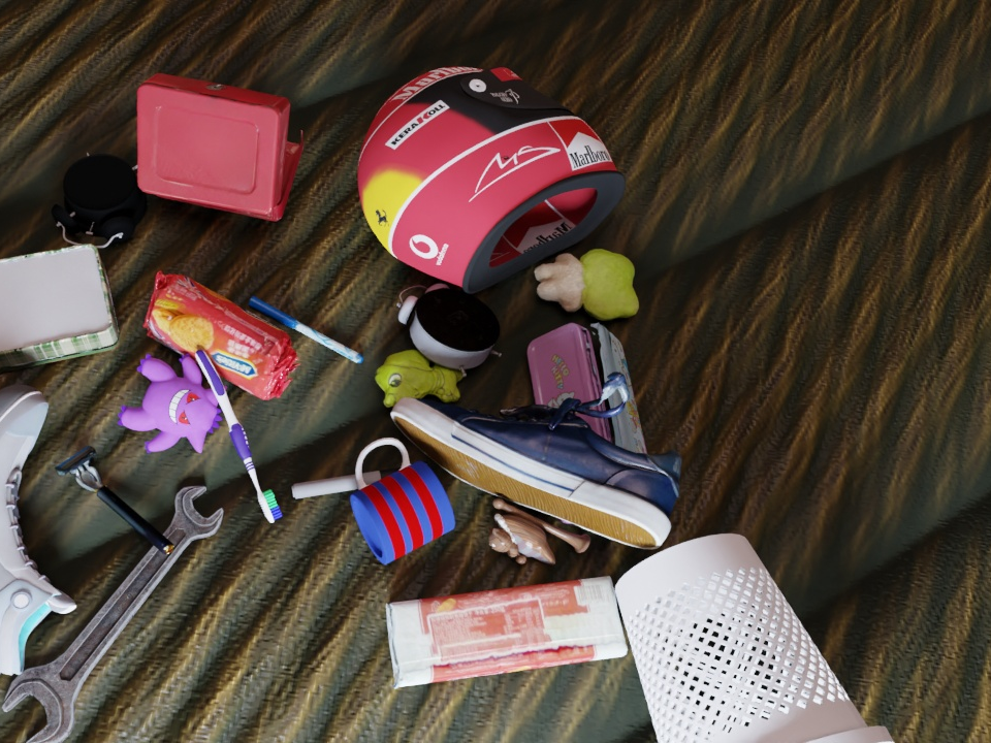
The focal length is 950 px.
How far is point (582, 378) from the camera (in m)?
0.961
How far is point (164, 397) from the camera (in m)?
0.926
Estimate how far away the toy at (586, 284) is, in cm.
107.9
